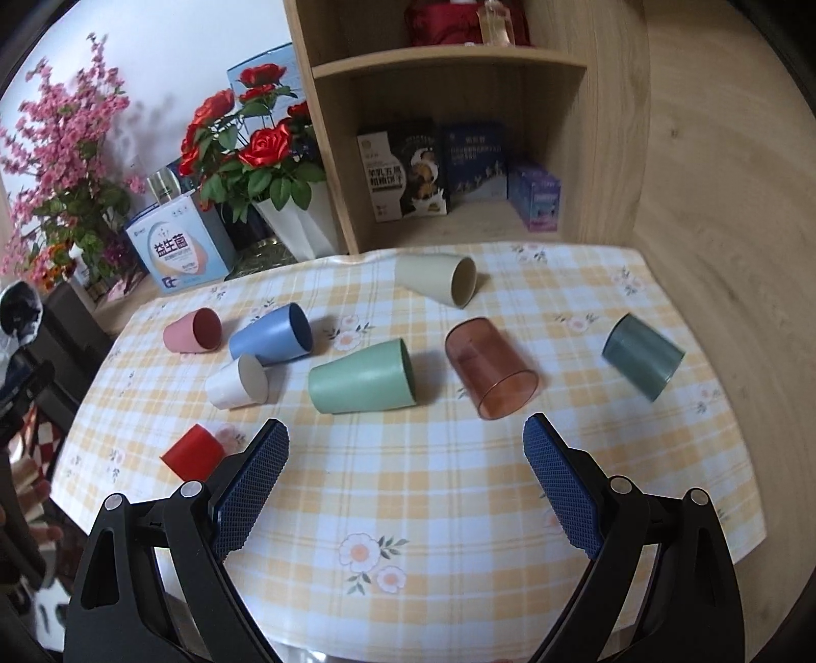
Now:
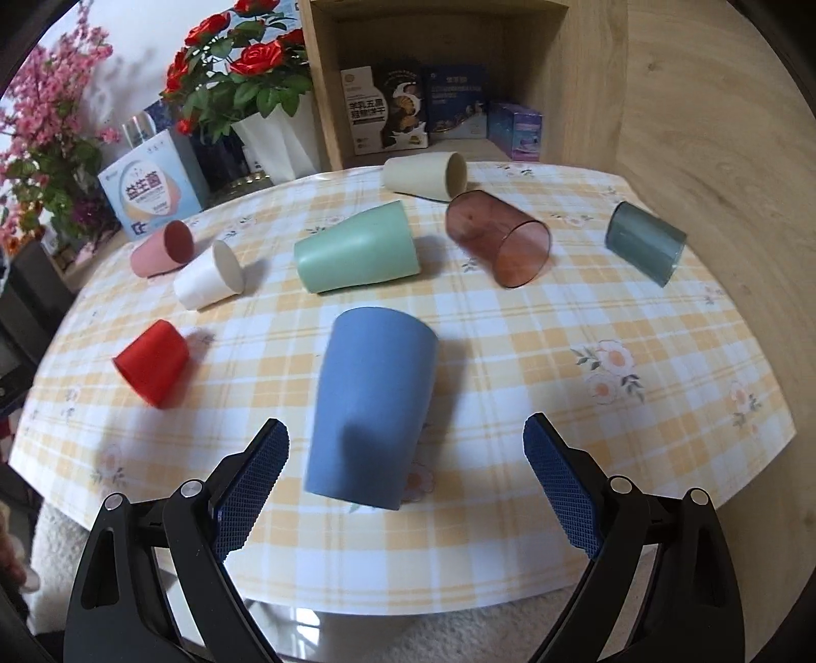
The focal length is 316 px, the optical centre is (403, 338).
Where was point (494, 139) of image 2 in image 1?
[514, 202]
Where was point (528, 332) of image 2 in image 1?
[503, 465]
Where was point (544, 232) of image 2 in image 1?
[530, 374]
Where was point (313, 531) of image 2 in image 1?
[321, 603]
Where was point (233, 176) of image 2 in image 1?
[259, 235]
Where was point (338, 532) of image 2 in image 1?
[338, 605]
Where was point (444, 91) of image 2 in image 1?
[464, 151]
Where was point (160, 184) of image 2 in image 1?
[187, 246]
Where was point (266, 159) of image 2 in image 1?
[286, 238]
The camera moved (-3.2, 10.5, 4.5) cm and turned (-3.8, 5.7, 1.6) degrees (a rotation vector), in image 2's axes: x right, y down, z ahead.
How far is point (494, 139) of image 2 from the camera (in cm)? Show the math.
In image 1: (514, 202)
Lens distortion: too large to triangulate
Estimated depth ≈ 62.7 cm
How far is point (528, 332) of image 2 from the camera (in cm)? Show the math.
In image 1: (503, 465)
Lens distortion: too large to triangulate
Estimated depth ≈ 24.5 cm
